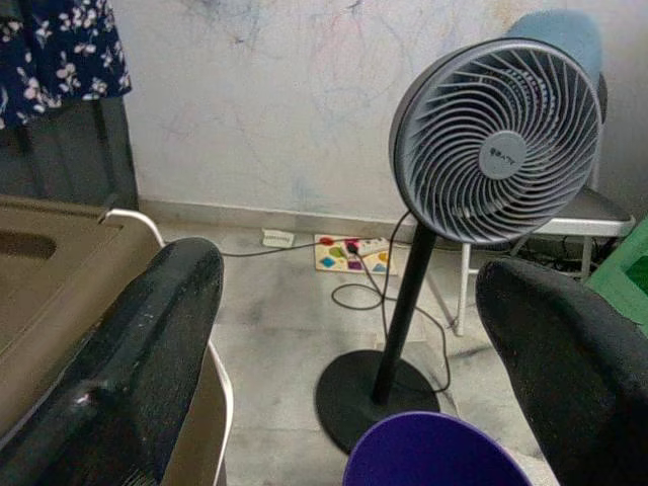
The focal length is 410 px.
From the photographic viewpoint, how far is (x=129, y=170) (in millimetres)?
1300

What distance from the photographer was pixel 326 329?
113.1cm

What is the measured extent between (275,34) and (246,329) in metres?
0.821

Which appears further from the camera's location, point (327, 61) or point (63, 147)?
point (327, 61)

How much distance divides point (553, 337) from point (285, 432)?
0.915m

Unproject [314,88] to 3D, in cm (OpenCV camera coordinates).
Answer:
(-3.6, -46.5, 123.1)

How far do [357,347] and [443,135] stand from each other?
2.333ft

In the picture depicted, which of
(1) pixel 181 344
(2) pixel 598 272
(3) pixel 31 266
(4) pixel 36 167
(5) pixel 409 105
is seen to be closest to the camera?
(1) pixel 181 344

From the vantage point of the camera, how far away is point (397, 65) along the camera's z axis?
3.946ft

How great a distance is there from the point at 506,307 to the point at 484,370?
1109 mm

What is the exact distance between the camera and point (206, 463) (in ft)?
1.009

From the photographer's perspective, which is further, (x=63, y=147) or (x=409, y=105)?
(x=63, y=147)

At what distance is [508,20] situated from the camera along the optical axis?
3.764 feet

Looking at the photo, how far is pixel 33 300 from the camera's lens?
205 millimetres

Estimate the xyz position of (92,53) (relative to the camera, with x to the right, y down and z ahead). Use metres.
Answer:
(-0.498, -0.407, 0.872)

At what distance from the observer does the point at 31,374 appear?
0.172m

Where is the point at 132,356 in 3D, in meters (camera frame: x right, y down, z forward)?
(-0.028, 0.016, 0.059)

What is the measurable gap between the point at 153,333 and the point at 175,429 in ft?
0.080

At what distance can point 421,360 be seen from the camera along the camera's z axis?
1081 millimetres

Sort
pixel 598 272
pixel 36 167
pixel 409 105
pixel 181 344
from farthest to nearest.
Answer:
1. pixel 598 272
2. pixel 36 167
3. pixel 409 105
4. pixel 181 344

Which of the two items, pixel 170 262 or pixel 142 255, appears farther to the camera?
pixel 142 255

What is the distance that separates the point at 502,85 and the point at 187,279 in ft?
1.718

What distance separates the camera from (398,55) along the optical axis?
1.190 m
